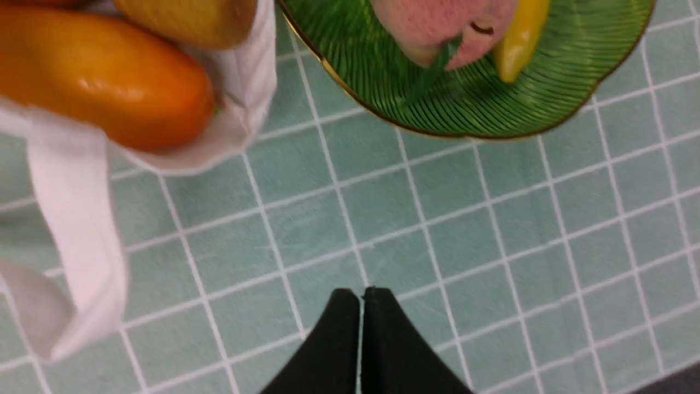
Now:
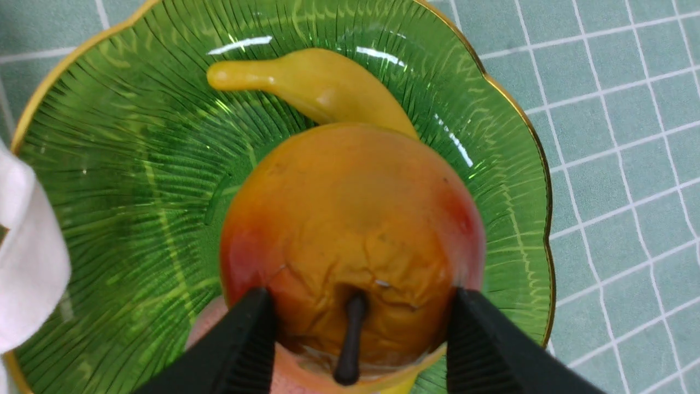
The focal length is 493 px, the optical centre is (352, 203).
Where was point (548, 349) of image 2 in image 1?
[647, 67]
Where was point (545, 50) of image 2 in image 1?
out of view
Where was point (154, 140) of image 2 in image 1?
out of view
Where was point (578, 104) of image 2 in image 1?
out of view
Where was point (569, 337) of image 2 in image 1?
[667, 60]
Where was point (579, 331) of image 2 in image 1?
[676, 57]
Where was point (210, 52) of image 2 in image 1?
out of view
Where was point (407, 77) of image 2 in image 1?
out of view
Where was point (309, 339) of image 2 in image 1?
moved
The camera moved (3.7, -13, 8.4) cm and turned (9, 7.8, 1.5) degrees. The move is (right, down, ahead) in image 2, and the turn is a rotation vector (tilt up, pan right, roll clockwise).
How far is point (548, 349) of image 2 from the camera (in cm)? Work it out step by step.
In image 1: (647, 67)
Lens distortion: small
With the camera's turn undone = (647, 67) rotated by (-9, -7.8, -1.5) degrees = (553, 148)
Disparity in y = 148 − 349 = -201 px
Pixels from centre = 148 − 203 = -55 px
Depth = (focal length × move down − pixels from centre × move ahead) / disparity = (493 × (-13) − (-55) × 8.4) / (-201) = (-6409 − (-462)) / (-201) = -5947 / (-201) = 29.6 cm
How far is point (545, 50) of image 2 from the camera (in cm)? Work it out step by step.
In image 1: out of view, so can't triangulate
Depth by eye ≈ 31.9 cm
